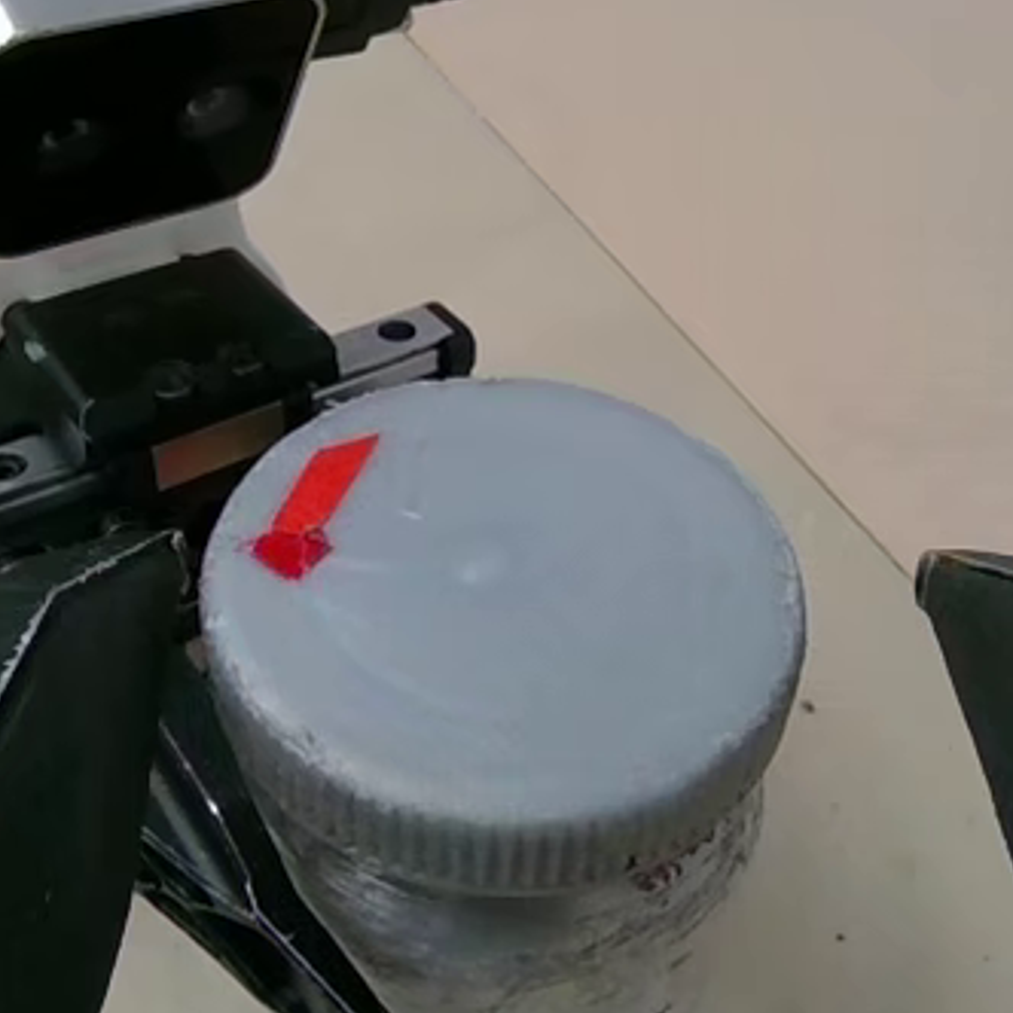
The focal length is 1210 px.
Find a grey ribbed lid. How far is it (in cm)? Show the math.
Position in the image: (526, 684)
Endpoints: (205, 637), (803, 637)
Size in the image = 803 − 205 = 598 px
Real size ≈ 4.6 cm
Distance = focal length × real size / size in the image = 1210 × 4.6 / 598 = 9.3 cm
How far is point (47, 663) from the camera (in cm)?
7.2
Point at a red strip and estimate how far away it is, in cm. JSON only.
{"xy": [297, 541], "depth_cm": 9.8}
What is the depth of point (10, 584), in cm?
7.9
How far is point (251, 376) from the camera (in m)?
0.155
